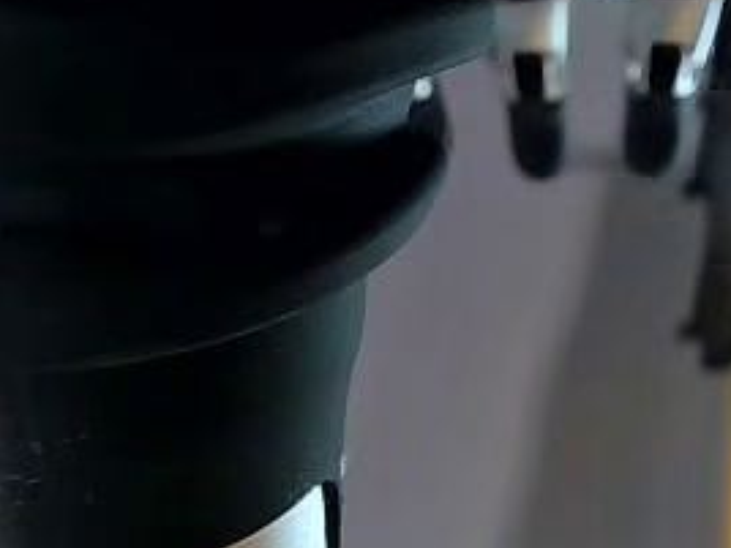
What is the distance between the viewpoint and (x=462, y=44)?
0.199 feet

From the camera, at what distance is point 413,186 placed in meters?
0.065

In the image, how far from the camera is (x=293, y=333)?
6.8 cm

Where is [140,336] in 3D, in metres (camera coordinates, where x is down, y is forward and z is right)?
(0.004, 0.058, -0.014)

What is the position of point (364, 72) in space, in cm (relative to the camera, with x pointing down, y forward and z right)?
(-1.3, 5.4, 0.0)

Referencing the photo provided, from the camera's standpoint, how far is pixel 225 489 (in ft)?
0.240

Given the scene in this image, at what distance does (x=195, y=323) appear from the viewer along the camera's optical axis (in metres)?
0.058

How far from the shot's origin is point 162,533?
7.4 centimetres

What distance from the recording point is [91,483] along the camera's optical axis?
7.1 cm

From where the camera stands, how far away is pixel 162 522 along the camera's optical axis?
0.242ft

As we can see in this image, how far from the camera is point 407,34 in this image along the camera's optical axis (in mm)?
56

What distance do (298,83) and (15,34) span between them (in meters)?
0.015

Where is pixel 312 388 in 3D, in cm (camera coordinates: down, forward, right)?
(1.0, 7.2, -0.4)
